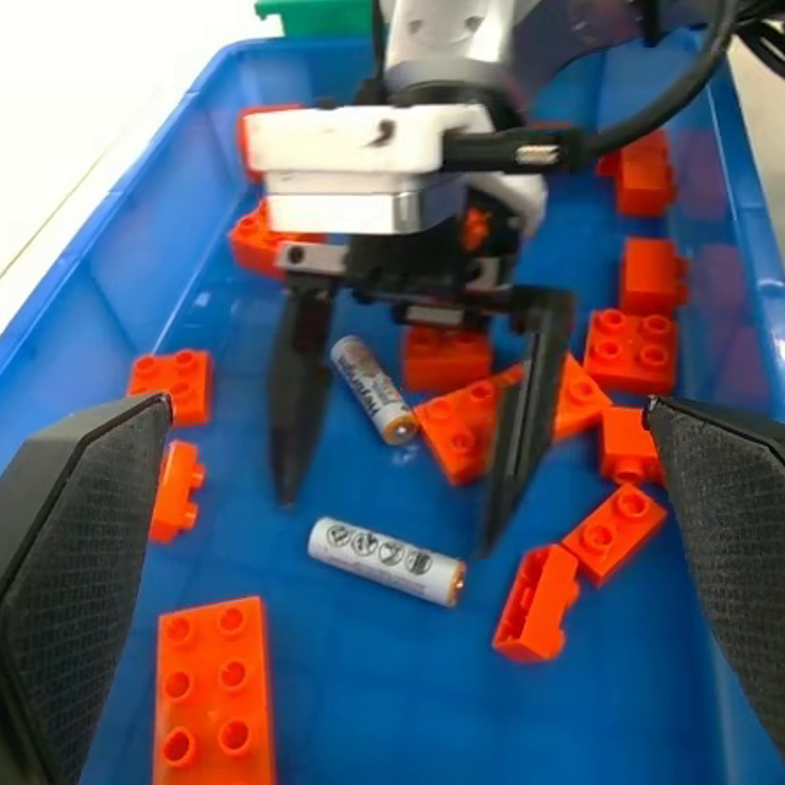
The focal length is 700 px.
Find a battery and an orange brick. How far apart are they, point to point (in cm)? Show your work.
Battery: pixel (427, 574), depth ≈ 19.2 cm
Orange brick: pixel (212, 665), depth ≈ 18.5 cm
Gap in the image plane ≈ 6.3 cm
Depth gap = 19.2 - 18.5 = 0.7 cm
Total distance = √(gap in the image plane² + depth gap²) = √(6.3² + 0.7²) = 6.3 cm
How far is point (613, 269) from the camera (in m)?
0.275
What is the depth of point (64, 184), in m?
0.394
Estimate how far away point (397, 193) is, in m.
0.152
